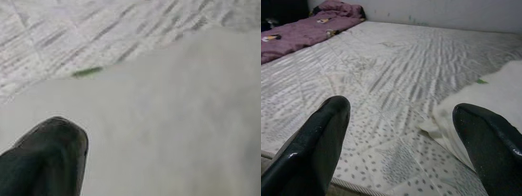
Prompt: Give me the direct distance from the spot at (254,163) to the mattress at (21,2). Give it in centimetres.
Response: ~81.1 centimeters.

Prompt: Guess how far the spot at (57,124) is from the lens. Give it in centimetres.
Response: ~9.8 centimeters.

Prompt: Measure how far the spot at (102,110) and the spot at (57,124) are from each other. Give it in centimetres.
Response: ~21.5 centimeters.

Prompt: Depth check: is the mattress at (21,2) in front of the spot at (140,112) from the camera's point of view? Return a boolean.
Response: False

